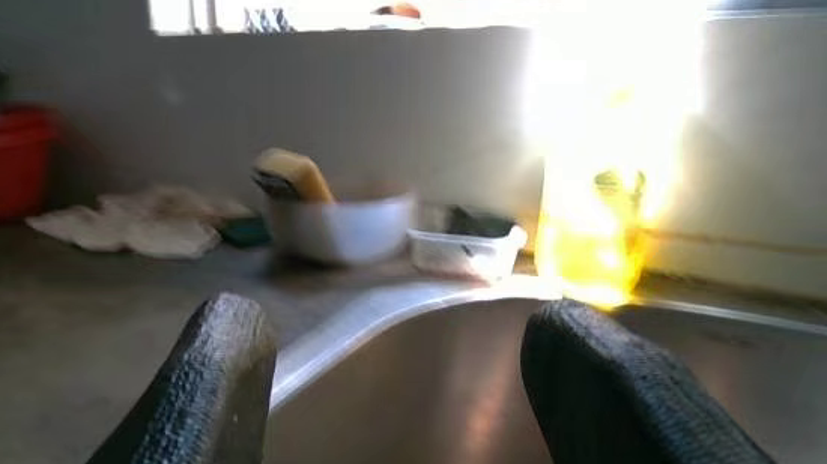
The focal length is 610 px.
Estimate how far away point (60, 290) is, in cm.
46.6
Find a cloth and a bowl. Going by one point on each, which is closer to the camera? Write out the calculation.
Cloth: at (163, 222), depth ~ 63.4 cm
Bowl: at (361, 230), depth ~ 48.9 cm
Comparison: 48.9 < 63.4
Answer: bowl
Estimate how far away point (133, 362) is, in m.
0.351
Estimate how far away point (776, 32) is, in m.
0.414
